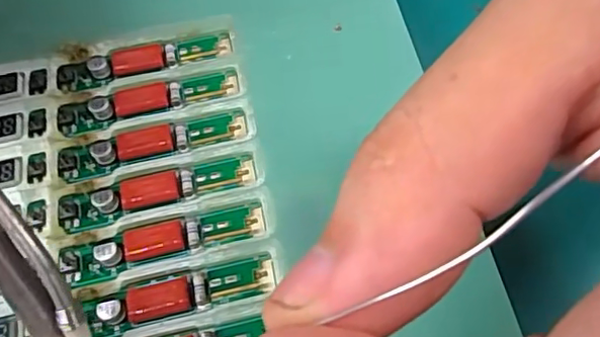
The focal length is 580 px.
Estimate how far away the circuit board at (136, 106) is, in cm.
18.6
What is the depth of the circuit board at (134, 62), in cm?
19.4
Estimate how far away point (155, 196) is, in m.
0.167
